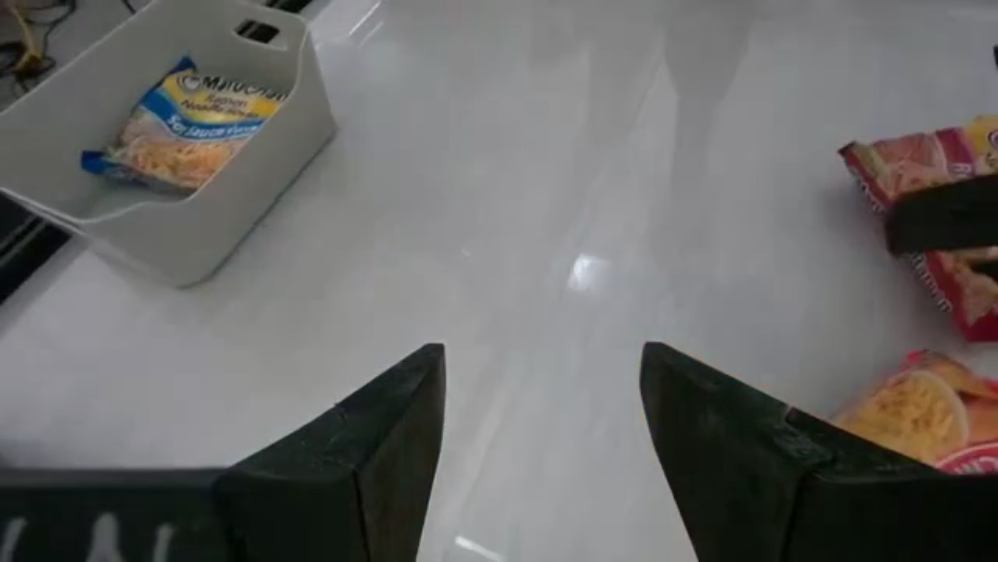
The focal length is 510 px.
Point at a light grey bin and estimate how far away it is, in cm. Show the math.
Position in the image: (253, 163)
Edge pixels: (89, 50), (268, 207)
Apparent span = √((268 − 89)² + (207 − 50)²) = 238 px
Actual span ≈ 15.5 cm
Depth = focal length × actual span / apparent span = 510 × 15.5 / 238 = 33.2 cm
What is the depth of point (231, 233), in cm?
33.4
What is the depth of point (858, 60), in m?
0.399
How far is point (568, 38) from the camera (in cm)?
43.9
